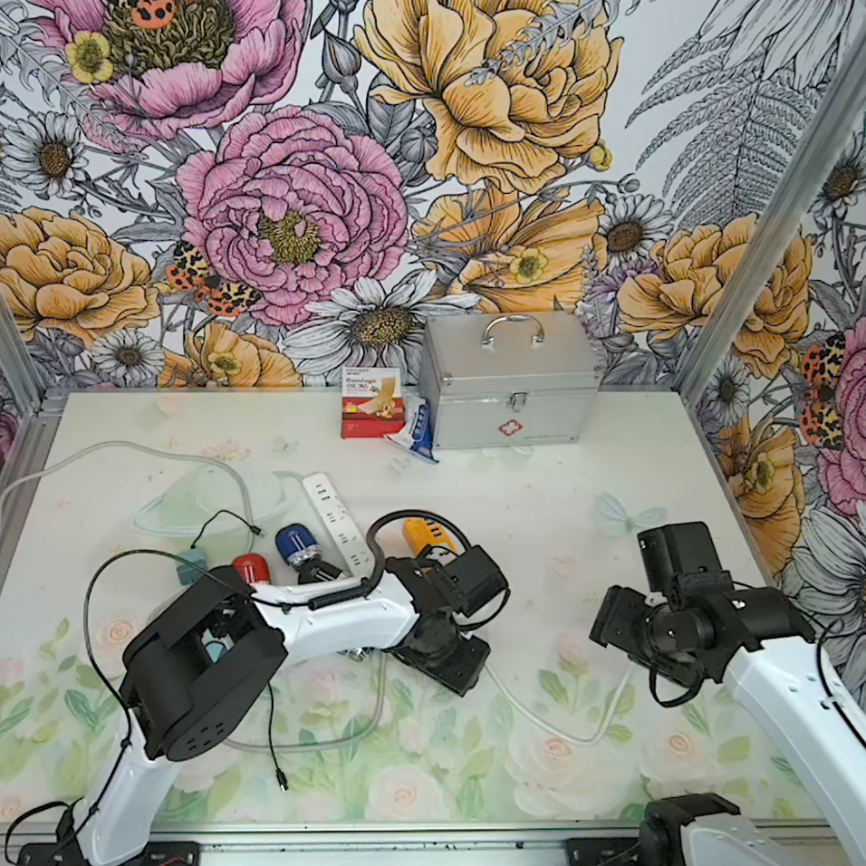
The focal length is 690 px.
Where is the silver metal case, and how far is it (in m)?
(495, 379), 1.062 m
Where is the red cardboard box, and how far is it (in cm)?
(373, 404), 117.1 cm
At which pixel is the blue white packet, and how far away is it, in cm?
(416, 434), 112.1 cm
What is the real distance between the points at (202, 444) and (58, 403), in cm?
30.4
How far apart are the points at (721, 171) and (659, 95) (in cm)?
16.1
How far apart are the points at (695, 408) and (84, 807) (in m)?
1.170
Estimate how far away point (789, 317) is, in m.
1.007
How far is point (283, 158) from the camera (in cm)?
94.8
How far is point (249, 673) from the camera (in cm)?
49.5
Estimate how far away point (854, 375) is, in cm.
88.4
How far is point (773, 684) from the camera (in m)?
0.512
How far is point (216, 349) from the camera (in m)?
1.210
